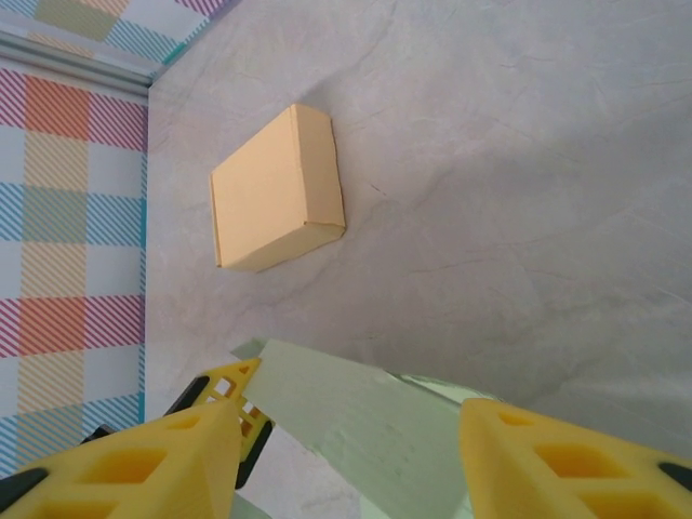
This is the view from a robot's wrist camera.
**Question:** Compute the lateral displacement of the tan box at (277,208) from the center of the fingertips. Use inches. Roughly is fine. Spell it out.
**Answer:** Two inches left

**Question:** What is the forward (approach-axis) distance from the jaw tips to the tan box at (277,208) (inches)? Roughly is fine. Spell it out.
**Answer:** Eleven inches

